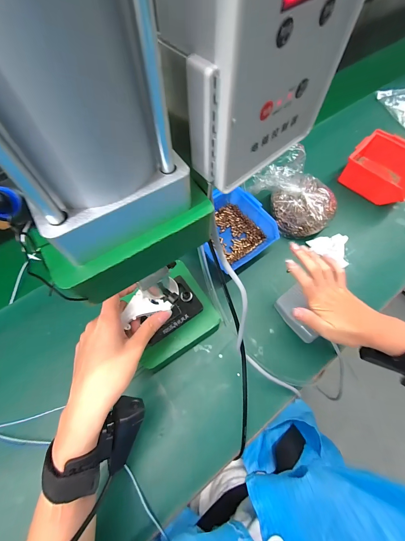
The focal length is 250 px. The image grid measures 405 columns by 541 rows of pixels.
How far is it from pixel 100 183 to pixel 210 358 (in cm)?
34.1

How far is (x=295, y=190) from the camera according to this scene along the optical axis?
17.43 inches

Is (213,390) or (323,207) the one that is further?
(323,207)

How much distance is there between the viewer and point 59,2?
0.059 metres

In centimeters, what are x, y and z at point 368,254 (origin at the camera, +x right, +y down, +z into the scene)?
(30.9, -3.1, 46.2)

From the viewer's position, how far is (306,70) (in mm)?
124

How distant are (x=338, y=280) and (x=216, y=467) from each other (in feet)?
1.000

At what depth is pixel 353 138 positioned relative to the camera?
1.994 ft

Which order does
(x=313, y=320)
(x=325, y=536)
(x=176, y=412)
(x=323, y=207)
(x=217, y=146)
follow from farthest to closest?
(x=323, y=207) → (x=176, y=412) → (x=313, y=320) → (x=325, y=536) → (x=217, y=146)

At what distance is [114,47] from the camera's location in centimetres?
7.5

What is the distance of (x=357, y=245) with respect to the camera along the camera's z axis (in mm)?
473

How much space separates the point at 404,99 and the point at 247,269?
0.664m

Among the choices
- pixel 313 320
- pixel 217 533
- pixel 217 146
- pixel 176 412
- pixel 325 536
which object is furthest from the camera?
pixel 176 412

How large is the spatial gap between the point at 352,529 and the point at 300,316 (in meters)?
0.187

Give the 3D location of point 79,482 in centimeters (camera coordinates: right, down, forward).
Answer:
(-10.1, 17.3, 21.6)

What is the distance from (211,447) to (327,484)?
0.182 m

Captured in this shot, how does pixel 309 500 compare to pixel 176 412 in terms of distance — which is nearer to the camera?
pixel 309 500

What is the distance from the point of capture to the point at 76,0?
61 mm

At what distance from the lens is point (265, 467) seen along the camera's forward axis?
361 millimetres

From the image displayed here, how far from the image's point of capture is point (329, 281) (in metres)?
0.345

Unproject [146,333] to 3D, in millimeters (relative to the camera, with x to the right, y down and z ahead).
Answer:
(-59, 66, 271)

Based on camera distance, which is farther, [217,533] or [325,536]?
[217,533]
